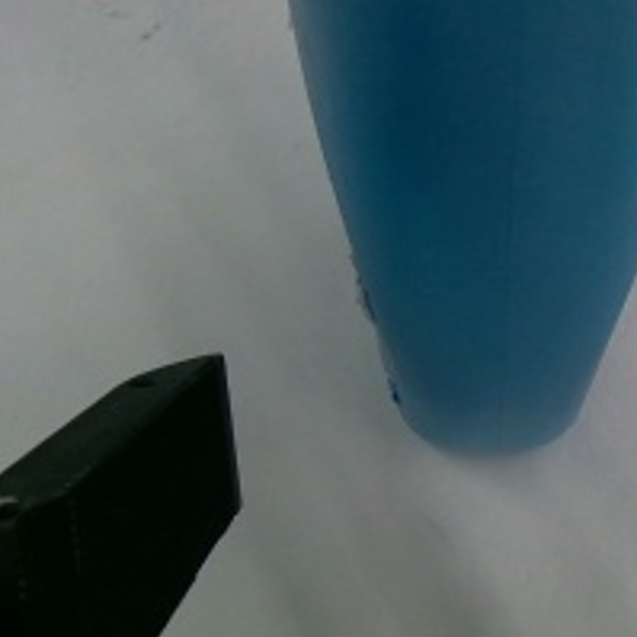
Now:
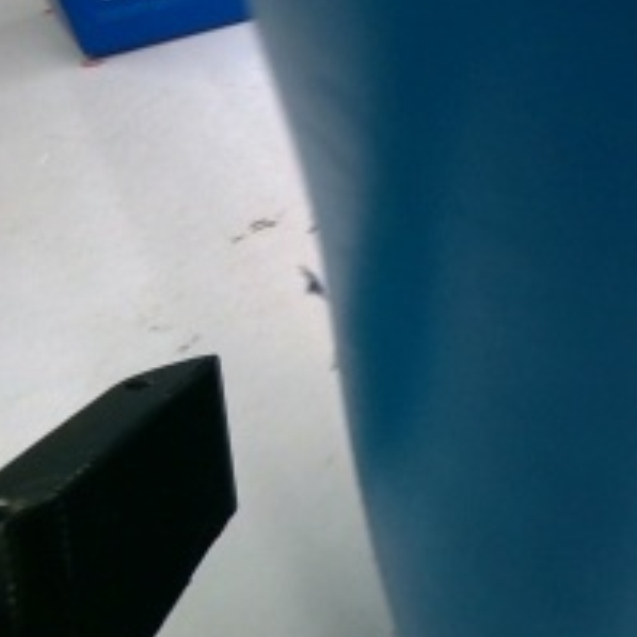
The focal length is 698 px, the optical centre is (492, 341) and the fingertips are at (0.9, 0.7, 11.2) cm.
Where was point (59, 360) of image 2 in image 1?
[24, 44]
